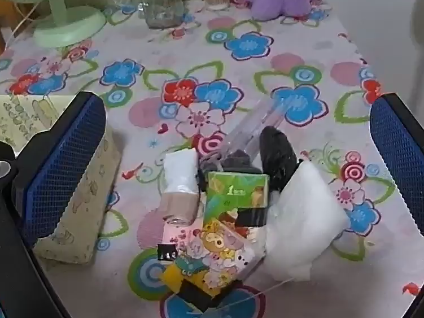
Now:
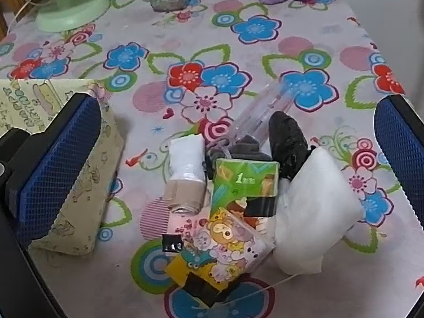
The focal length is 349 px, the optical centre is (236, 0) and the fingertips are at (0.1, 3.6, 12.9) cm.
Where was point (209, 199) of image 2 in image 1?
[202, 210]
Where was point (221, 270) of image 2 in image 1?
[214, 277]
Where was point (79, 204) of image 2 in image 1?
[78, 214]
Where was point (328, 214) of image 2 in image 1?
[315, 223]
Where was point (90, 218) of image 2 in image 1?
[88, 229]
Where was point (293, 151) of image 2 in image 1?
[283, 164]
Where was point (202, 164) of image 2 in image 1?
[196, 177]
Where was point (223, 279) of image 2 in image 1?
[216, 285]
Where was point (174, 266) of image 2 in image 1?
[169, 274]
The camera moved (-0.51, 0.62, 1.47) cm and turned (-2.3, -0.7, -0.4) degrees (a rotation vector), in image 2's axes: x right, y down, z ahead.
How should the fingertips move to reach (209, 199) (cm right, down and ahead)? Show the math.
In image 1: (202, 210)
Lens distortion: too large to triangulate
Depth ~ 28.9 cm
Right of the camera ~ -2.5 cm
Down from the camera ~ 18.7 cm
From the fingertips = (right, down, depth) - fingertips = (-2.5, 18.7, 28.9) - (0.1, 3.6, 12.9) = (-2.6, 15.1, 16.0) cm
Would the fingertips close on that exact spot? no
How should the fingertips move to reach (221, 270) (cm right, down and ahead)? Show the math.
In image 1: (214, 277)
Lens distortion: too large to triangulate
Depth ~ 20.0 cm
Right of the camera ~ -1.1 cm
Down from the camera ~ 19.9 cm
From the fingertips = (right, down, depth) - fingertips = (-1.1, 19.9, 20.0) - (0.1, 3.6, 12.9) = (-1.2, 16.3, 7.1) cm
Would the fingertips close on that exact spot? no
